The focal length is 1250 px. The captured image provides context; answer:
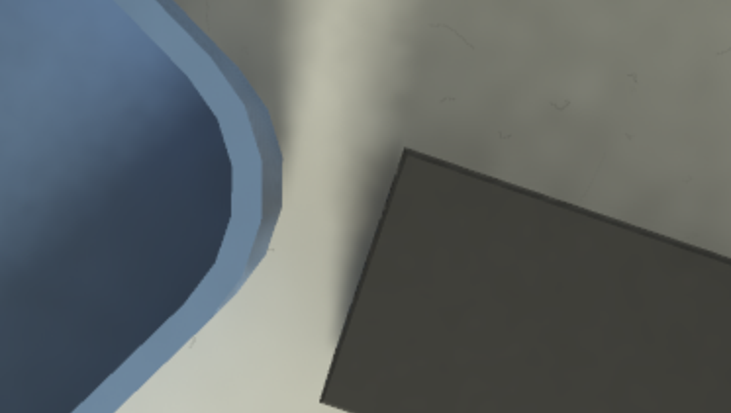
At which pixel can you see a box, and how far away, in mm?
[579, 347], 267 mm

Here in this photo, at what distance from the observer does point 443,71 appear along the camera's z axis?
1.051 ft

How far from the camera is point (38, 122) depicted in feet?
1.054

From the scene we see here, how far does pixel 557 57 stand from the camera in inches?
12.57

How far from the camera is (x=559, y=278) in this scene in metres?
0.266

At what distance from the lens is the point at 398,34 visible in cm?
32.0
